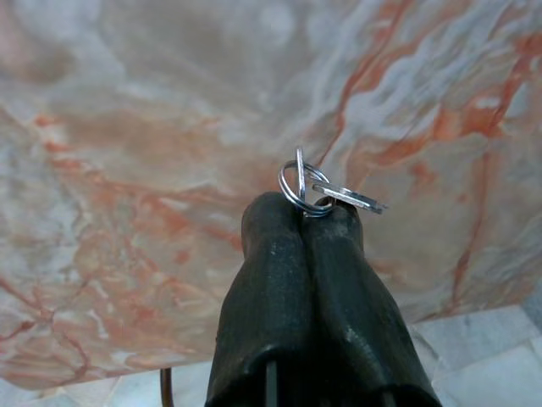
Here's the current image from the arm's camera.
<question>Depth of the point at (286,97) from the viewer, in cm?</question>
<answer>30.6</answer>
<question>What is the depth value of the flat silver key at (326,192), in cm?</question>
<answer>8.7</answer>
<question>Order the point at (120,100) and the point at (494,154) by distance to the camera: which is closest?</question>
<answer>point at (120,100)</answer>
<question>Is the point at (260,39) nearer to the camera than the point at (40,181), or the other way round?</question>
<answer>point at (260,39)</answer>
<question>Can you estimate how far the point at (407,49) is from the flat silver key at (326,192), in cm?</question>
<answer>26.3</answer>
